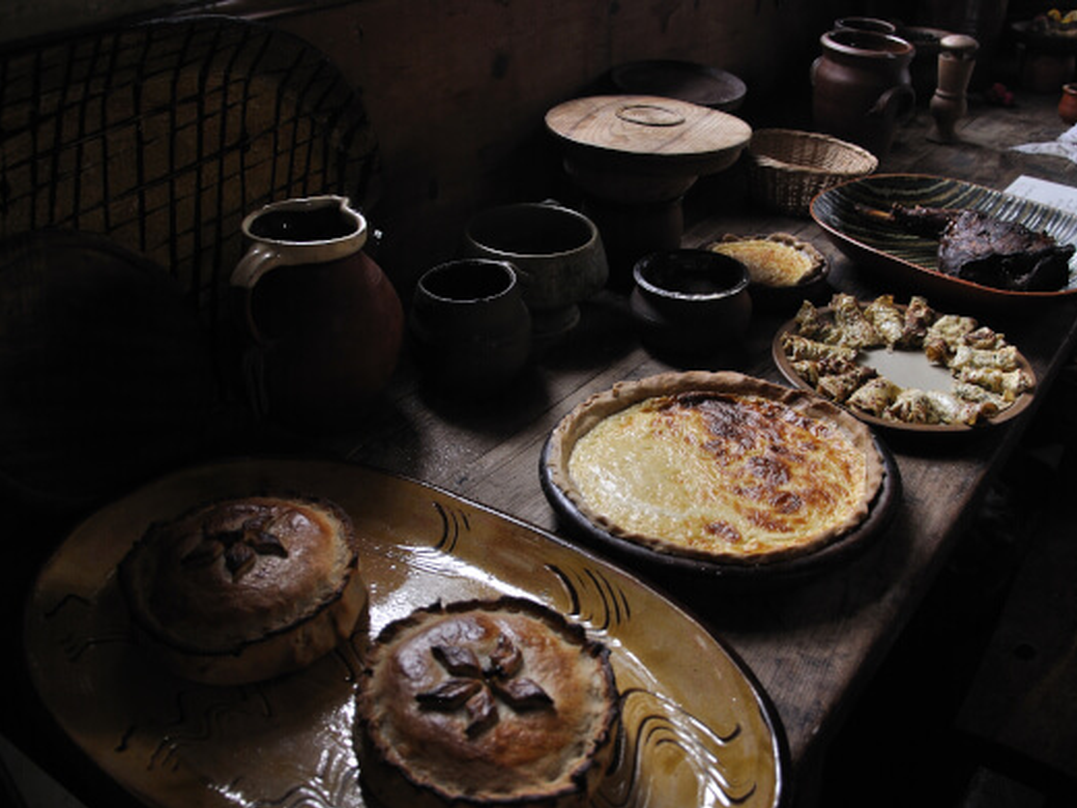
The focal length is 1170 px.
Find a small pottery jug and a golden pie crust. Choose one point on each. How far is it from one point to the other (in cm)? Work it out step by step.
Small pottery jug: at (315, 313), depth ≈ 94.4 cm
Golden pie crust: at (717, 467), depth ≈ 100.3 cm
Gap across the image ≈ 35.2 cm
Depth gap = 100.3 − 94.4 = 5.9 cm
Straight-line distance = √(gap across the image² + depth gap²) = √(35.2² + 5.9²) = 35.7 cm
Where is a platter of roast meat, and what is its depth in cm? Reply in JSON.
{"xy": [968, 241], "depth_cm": 135.0}
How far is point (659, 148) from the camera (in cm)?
123.0
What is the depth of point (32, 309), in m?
0.84
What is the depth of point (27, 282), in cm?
83.1
